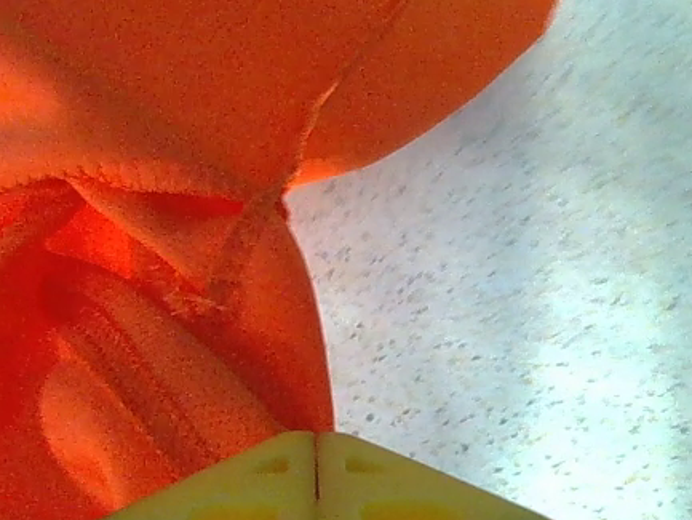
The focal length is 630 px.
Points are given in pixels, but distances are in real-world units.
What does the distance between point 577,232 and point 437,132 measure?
88 millimetres

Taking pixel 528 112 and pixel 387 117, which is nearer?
pixel 387 117

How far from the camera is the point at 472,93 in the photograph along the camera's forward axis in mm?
306

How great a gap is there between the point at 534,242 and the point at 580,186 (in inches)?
1.48

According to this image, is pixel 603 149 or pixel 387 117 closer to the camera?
pixel 387 117

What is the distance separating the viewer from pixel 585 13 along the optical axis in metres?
0.32

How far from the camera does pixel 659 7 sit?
32.5cm

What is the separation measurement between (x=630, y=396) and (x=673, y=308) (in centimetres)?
5.1

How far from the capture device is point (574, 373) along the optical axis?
323mm

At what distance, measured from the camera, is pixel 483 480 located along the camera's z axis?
31.6 centimetres

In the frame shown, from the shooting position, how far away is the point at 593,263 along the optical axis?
1.060ft

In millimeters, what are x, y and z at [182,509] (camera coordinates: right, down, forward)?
(-19, 28, 71)

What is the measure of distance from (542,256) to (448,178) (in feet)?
0.20

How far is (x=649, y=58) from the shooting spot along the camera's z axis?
0.33m

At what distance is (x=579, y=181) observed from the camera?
0.32m

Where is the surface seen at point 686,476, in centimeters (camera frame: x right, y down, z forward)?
(17.6, 11.2, 33.8)

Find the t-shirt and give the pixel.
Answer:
[115, 132]
